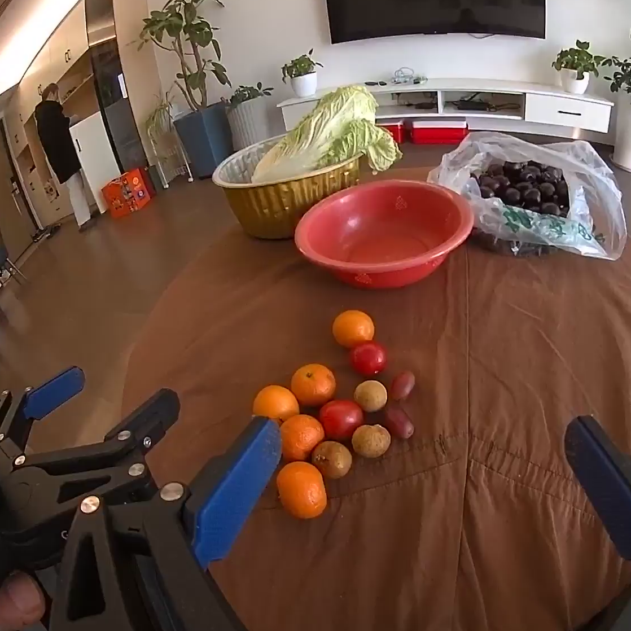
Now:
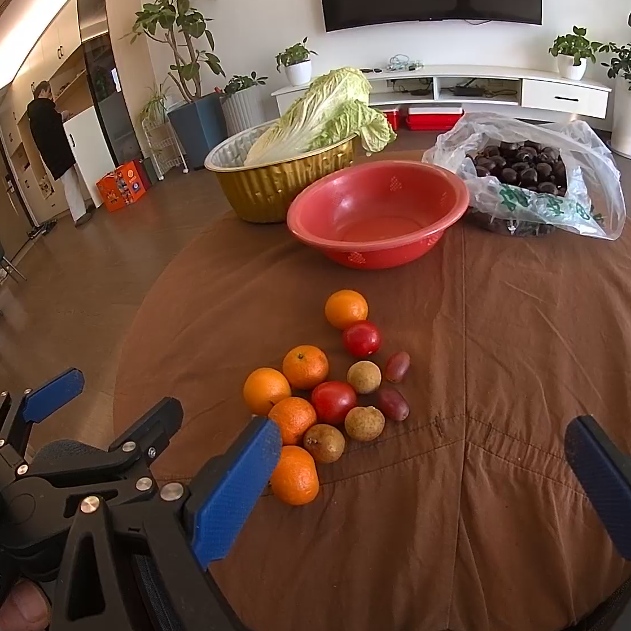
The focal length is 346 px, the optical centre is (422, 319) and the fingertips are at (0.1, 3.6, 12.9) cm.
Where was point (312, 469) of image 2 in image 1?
[320, 484]
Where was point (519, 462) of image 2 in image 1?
[519, 479]
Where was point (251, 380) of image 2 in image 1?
[261, 397]
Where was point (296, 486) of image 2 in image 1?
[305, 501]
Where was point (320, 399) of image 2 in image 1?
[328, 417]
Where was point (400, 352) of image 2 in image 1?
[405, 372]
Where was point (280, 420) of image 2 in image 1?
[289, 437]
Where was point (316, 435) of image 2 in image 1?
[325, 452]
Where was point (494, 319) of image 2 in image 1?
[496, 339]
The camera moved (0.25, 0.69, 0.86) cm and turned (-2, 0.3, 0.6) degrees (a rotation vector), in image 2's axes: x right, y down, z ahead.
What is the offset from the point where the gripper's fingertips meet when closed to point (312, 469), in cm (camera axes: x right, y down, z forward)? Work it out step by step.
Match in image 1: (320, 484)
Lens distortion: too large to triangulate
Estimated depth: about 19.1 cm
Right of the camera: about -6.7 cm
Down from the camera: about 9.2 cm
Offset = (right, down, depth) - fingertips = (-6.7, 9.2, 19.1) - (0.1, 3.6, 12.9) = (-6.8, 5.6, 6.2) cm
Between the fingers? no
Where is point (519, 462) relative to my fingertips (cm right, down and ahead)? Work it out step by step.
Match in image 1: (519, 479)
Lens distortion: too large to triangulate
Estimated depth: about 21.1 cm
Right of the camera: about 6.5 cm
Down from the camera: about 9.5 cm
Offset = (right, down, depth) - fingertips = (6.5, 9.5, 21.1) - (0.1, 3.6, 12.9) = (6.4, 5.9, 8.2) cm
Between the fingers? no
